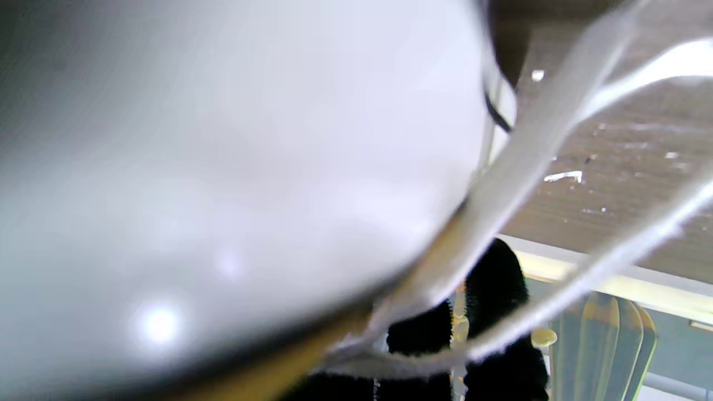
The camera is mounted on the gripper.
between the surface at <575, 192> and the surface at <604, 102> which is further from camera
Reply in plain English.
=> In this photo, of the surface at <575, 192> and the surface at <604, 102>, the more distant one is the surface at <575, 192>.
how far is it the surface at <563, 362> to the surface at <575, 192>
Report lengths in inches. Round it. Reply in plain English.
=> The distance separating the surface at <563, 362> and the surface at <575, 192> is roughly 12 in.
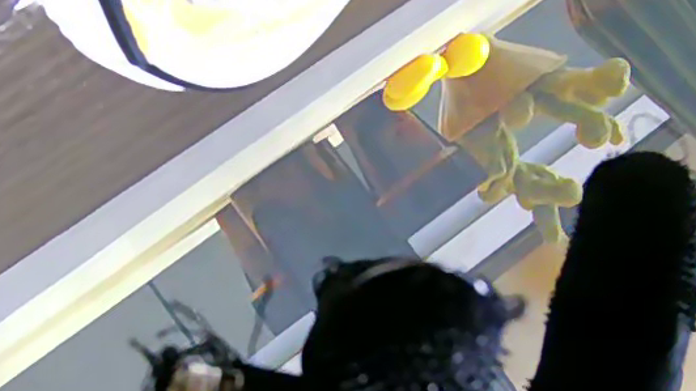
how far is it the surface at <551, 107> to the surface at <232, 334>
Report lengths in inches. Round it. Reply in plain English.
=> The distance separating the surface at <551, 107> and the surface at <232, 334> is roughly 11 in.
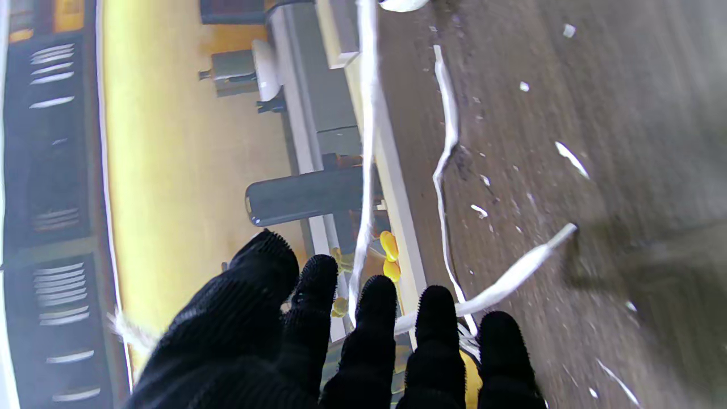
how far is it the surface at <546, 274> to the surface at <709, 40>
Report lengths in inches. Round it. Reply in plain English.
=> The distance separating the surface at <546, 274> and the surface at <709, 40> is roughly 5 in.
